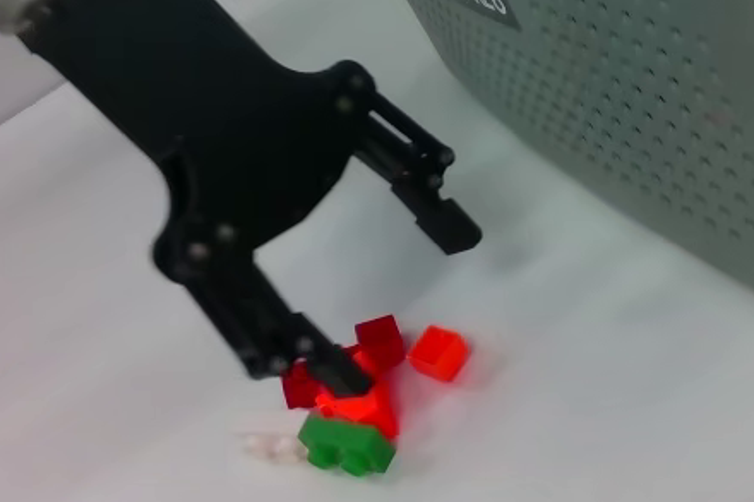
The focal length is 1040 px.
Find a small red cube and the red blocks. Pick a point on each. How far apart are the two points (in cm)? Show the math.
Small red cube: at (437, 350), depth ≈ 37.3 cm
Red blocks: at (353, 406), depth ≈ 36.9 cm
Gap across the image ≈ 3.5 cm
Depth gap = 37.3 - 36.9 = 0.4 cm
Straight-line distance = sqrt(gap across the image^2 + depth gap^2) = sqrt(3.5^2 + 0.4^2) = 3.5 cm
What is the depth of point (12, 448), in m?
0.458
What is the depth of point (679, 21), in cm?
25.3
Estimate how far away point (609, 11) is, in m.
0.280
